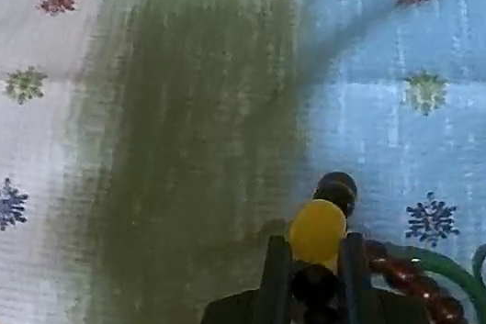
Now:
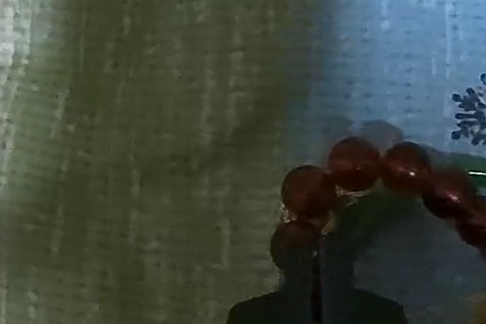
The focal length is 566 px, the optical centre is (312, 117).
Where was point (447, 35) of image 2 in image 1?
[404, 166]
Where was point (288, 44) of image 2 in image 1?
[294, 173]
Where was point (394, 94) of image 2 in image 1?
[366, 208]
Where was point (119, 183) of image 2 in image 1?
[180, 263]
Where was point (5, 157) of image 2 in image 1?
[98, 244]
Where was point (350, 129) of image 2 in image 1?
hidden
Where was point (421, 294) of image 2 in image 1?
out of view
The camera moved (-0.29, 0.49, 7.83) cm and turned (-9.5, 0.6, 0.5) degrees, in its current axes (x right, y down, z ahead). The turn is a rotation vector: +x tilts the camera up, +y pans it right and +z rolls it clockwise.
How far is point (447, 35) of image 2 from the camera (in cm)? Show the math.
Match in image 1: (404, 166)
Lens distortion: small
Corrected for the turn = (404, 166) rotated by (9.5, -0.6, -0.5) degrees = (398, 71)
Parallax in x = 398 - 447 = -49 px
Pixels from centre = 398 - 312 = 86 px
Depth = (focal length * move right - pixels from centre * move ahead) / parallax = (566 * (-0.29) - 86 * 7.83) / (-49) = (-164.14 - 673.38) / (-49) = -837.52 / (-49) = 17.1 cm
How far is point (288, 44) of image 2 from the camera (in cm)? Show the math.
Match in image 1: (294, 173)
Lens distortion: small
Corrected for the turn = (294, 173) rotated by (9.5, -0.6, -0.5) degrees = (288, 79)
Parallax in y = 79 - 44 = 35 px
Pixels from centre = 79 - 117 = -38 px
Depth = (focal length * move down - pixels from centre * move ahead) / parallax = (566 * 0.49 - (-38) * 7.83) / 35 = (277.34 - (-297.54)) / 35 = 574.88 / 35 = 16.4 cm
